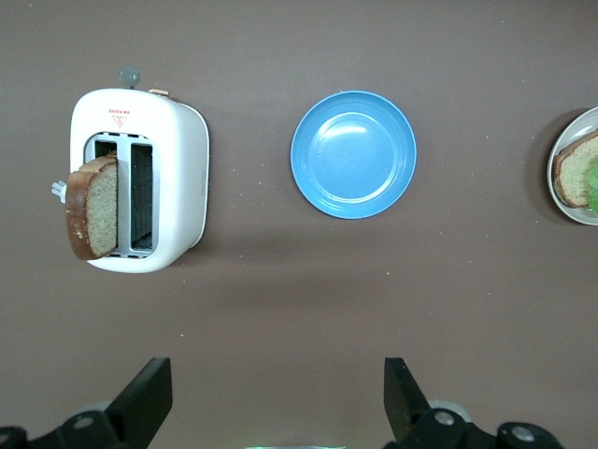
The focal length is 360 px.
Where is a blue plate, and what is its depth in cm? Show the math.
Pixel: (353, 152)
Endpoints: (353, 91), (353, 218)
Size in pixels = 218 - 91 = 127 px
Real size ≈ 19.8 cm
Distance from the camera = focal length × real size / size in pixels = 360 × 19.8 / 127 = 56.1 cm
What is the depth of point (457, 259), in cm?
63.8
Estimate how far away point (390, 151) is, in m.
0.59
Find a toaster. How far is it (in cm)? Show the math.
Pixel: (159, 137)
Endpoints: (139, 91), (139, 272)
Size in pixels = 272 - 91 = 181 px
Real size ≈ 21.7 cm
Distance from the camera = focal length × real size / size in pixels = 360 × 21.7 / 181 = 43.2 cm
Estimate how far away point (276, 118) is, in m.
0.58
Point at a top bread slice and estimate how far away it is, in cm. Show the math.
Pixel: (92, 228)
Endpoints: (91, 161), (91, 259)
Size in pixels = 259 - 161 = 98 px
Real size ≈ 10.5 cm
Distance from the camera = focal length × real size / size in pixels = 360 × 10.5 / 98 = 38.6 cm
